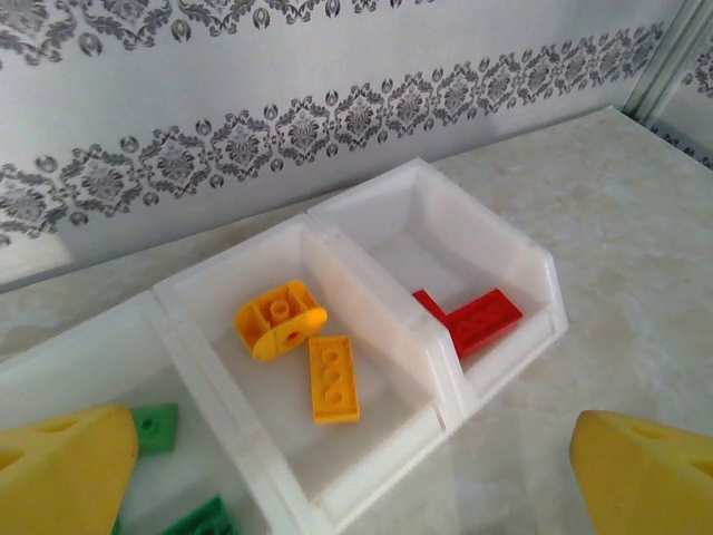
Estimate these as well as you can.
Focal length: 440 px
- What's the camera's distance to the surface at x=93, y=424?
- Approximately 81 millimetres.
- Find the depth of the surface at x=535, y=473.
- Approximately 296 millimetres.
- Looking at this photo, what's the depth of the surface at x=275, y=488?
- Approximately 220 millimetres.
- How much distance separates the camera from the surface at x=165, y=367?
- Approximately 324 millimetres.
